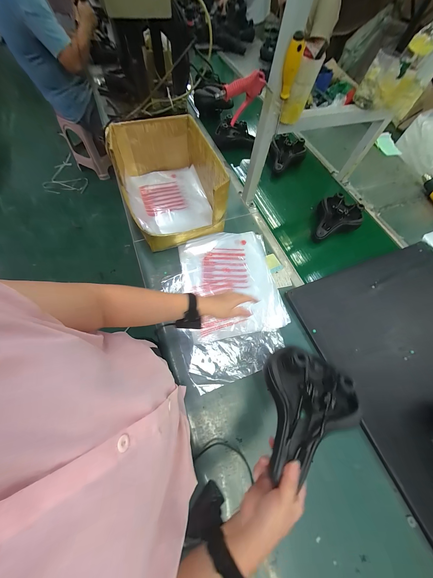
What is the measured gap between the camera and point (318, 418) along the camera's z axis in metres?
0.350

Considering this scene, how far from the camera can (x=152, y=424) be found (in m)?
0.206

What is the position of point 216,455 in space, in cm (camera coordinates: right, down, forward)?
(0.1, 40.9, 46.7)

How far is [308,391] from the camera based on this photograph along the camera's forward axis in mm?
338

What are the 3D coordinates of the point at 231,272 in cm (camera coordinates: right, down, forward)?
(5.7, -6.0, 70.1)

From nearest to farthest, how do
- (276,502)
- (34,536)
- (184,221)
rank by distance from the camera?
(34,536), (276,502), (184,221)

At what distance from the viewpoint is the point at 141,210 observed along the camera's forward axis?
73.4cm

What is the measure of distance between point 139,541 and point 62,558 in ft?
0.185

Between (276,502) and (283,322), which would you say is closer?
(276,502)

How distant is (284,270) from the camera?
716mm

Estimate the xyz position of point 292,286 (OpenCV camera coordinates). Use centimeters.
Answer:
(27.7, -0.9, 69.1)

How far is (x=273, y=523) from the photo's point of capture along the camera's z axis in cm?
27.3

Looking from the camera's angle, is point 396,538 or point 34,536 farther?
point 396,538

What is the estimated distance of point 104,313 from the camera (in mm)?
357

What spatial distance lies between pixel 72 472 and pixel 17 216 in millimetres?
1974

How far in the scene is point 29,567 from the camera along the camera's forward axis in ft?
0.348

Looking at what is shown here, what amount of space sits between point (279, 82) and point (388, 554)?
3.714 feet

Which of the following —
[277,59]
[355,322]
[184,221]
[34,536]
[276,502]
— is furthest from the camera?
[184,221]

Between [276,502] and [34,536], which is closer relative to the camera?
[34,536]

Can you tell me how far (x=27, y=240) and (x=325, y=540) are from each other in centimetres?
202.4

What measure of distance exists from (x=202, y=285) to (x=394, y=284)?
0.686 m

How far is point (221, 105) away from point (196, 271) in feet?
3.132

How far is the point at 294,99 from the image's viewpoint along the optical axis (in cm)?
51.5
